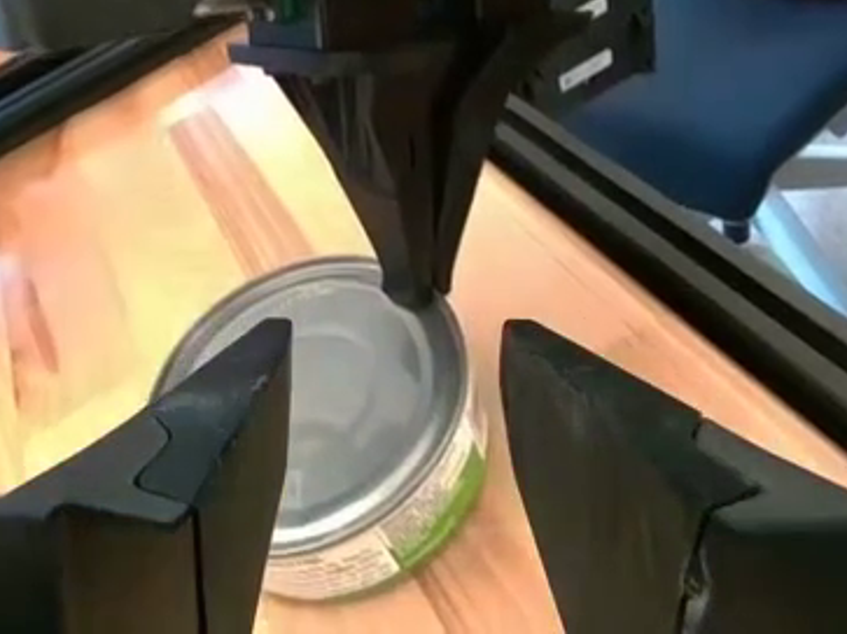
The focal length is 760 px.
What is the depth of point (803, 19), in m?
0.675
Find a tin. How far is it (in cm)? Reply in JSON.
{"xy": [337, 413], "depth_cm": 19.2}
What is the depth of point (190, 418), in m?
0.073
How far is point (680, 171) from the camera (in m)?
0.653
